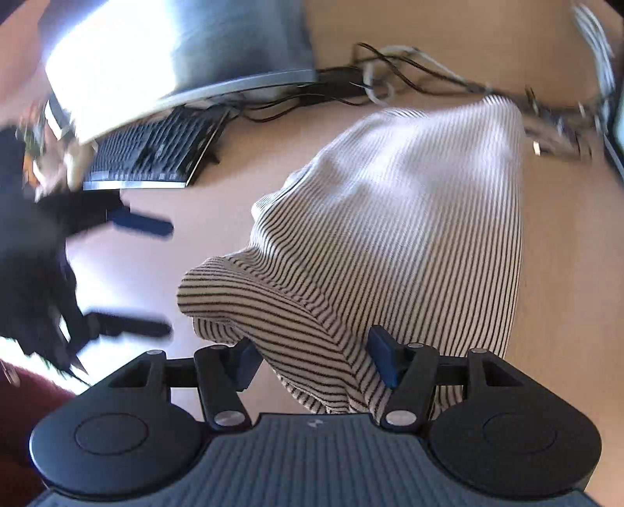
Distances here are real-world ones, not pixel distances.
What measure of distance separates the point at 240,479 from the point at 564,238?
281mm

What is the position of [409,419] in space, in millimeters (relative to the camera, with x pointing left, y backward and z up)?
(-20, -57, -34)

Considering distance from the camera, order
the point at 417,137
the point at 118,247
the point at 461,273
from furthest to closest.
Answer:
the point at 118,247, the point at 417,137, the point at 461,273

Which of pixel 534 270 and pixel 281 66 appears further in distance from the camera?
pixel 281 66

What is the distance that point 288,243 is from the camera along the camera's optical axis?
0.565ft

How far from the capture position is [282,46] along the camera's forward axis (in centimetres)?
24.4

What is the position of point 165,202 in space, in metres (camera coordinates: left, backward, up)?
(0.202, -0.340, 0.084)

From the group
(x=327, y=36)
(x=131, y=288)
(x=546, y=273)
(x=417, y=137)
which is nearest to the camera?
(x=546, y=273)

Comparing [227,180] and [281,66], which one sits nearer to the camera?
[281,66]

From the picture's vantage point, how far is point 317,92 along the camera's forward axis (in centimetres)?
40.7

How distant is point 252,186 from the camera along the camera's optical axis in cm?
31.0

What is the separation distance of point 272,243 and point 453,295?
0.106 m

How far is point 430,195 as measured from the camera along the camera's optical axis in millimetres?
176

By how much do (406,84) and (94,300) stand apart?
52.7cm

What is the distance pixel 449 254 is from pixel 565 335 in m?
0.119

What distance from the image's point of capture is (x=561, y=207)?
20.5 cm

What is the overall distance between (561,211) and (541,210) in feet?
0.086

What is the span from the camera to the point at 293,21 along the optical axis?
21.6 centimetres

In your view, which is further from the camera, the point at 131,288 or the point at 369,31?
the point at 369,31

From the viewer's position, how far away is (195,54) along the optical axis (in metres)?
0.280

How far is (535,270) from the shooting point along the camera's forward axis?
0.181 meters

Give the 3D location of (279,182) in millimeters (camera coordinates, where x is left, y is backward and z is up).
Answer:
(42, -300, 89)

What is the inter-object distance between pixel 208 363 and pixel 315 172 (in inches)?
6.77
